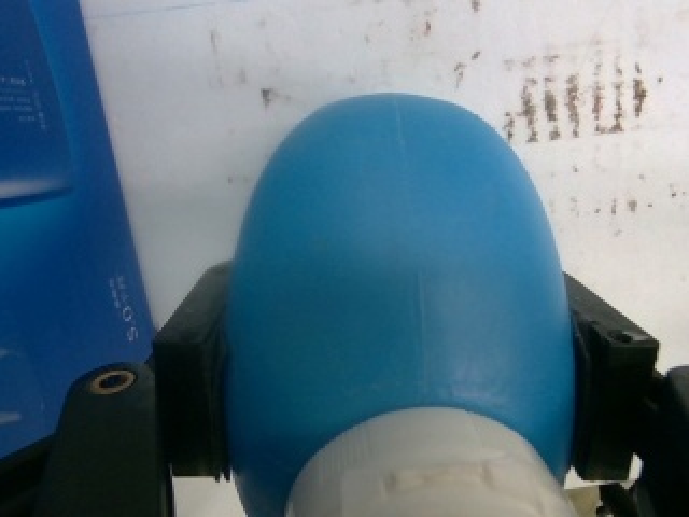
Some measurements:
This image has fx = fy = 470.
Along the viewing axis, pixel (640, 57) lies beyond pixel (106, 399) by 0.16 m.
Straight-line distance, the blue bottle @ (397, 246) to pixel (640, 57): 0.22 m.
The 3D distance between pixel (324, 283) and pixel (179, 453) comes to 0.04 m.
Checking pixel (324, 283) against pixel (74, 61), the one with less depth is pixel (324, 283).
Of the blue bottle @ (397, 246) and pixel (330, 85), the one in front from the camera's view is the blue bottle @ (397, 246).
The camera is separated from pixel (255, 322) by 0.08 m.
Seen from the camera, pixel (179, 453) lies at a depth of 0.07 m.
